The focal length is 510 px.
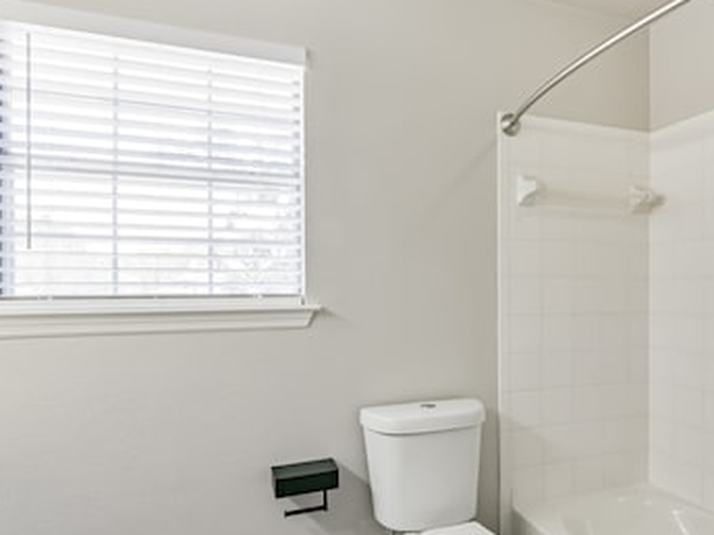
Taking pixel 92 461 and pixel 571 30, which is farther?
pixel 571 30

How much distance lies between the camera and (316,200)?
68.8 inches

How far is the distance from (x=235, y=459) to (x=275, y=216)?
0.79m

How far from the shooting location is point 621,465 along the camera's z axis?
1.94 m

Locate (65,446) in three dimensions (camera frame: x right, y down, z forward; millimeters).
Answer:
(-803, 514, 1590)

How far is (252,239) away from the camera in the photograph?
1.75 metres

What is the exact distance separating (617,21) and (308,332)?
70.4 inches

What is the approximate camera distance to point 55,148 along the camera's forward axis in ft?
5.38

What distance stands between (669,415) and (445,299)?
3.47 ft

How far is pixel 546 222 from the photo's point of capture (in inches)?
75.8

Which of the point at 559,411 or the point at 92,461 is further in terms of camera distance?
the point at 559,411

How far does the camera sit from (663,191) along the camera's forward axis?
1973 millimetres

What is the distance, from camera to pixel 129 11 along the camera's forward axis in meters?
1.66

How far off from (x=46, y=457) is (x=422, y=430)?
1.07m

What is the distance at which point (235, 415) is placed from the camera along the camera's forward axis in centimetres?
168

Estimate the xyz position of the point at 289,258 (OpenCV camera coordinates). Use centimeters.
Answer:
(-21, -3, 178)

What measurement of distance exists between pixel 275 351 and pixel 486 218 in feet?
2.92

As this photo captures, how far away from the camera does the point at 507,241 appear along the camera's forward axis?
1.89 meters

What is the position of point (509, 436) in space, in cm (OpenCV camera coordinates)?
(59, 64, 186)

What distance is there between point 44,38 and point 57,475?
49.0 inches
